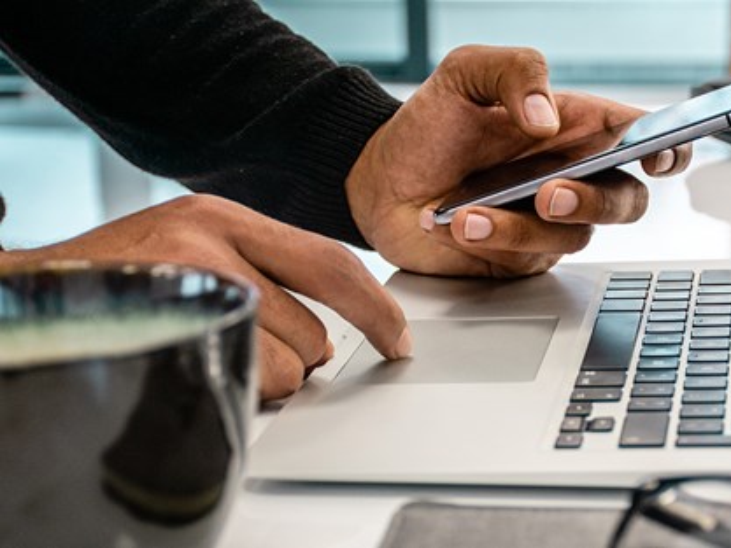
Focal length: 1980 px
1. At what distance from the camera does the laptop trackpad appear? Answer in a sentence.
It's roughly 74.6 cm from the lens.
